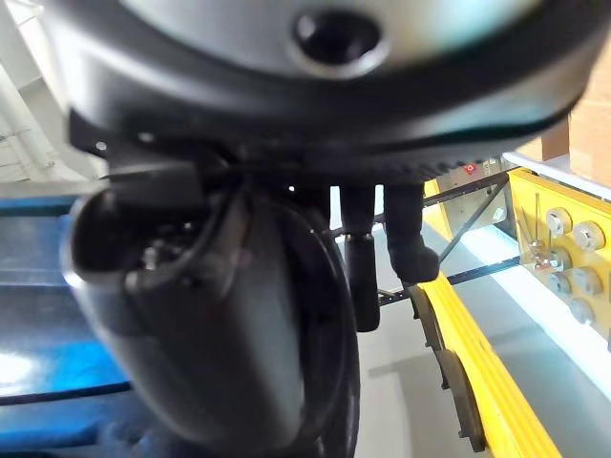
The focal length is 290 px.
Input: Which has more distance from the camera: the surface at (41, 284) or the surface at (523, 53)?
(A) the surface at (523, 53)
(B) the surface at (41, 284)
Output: (B) the surface at (41, 284)
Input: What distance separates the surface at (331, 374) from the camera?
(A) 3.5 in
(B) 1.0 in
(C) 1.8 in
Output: (A) 3.5 in
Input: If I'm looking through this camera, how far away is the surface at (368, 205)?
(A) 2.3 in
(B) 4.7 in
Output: (B) 4.7 in
